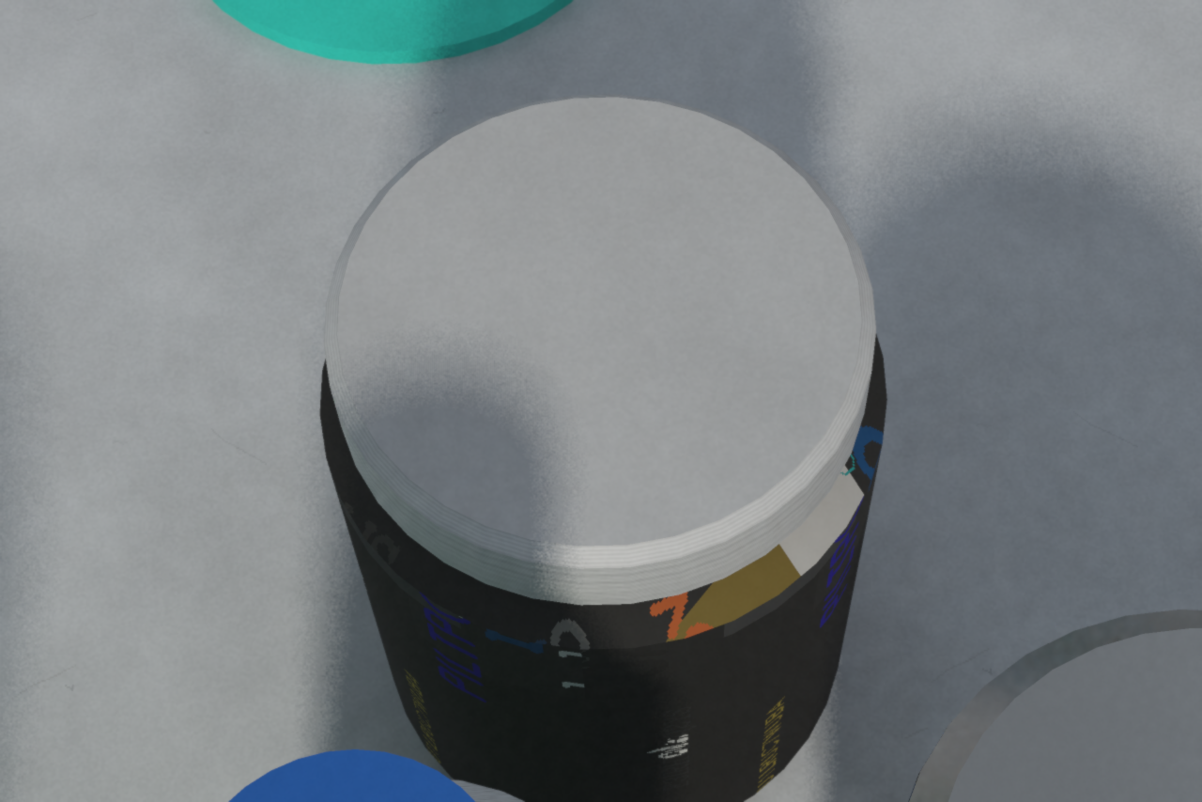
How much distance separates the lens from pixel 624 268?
0.270m

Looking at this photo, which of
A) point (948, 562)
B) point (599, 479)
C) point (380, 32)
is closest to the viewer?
point (599, 479)

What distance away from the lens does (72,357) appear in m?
0.390

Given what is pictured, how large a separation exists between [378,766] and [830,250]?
0.109 m

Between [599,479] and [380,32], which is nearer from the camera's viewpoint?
[599,479]

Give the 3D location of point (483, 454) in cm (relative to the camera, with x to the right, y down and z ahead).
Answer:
(-1.4, 0.7, 25.8)

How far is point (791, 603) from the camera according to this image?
0.276 m

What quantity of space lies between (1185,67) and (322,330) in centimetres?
17.6

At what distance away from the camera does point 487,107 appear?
16.33 inches

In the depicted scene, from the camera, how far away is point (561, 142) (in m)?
0.280

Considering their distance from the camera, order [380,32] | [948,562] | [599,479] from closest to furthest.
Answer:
1. [599,479]
2. [948,562]
3. [380,32]

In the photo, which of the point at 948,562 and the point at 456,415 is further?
the point at 948,562

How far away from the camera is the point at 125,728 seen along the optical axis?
35.4 cm

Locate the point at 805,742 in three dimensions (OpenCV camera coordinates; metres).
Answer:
(0.033, 0.056, 0.344)

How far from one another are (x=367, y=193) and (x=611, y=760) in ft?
0.475

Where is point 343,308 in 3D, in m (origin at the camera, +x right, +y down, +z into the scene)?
(-0.033, -0.012, 0.268)

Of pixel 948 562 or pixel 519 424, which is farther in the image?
pixel 948 562

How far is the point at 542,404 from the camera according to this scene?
261 millimetres

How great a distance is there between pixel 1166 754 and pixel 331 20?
0.817 ft

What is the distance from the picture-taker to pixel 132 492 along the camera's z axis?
1.233 feet

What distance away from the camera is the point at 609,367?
0.863 feet

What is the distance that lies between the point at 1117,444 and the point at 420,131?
14.6cm
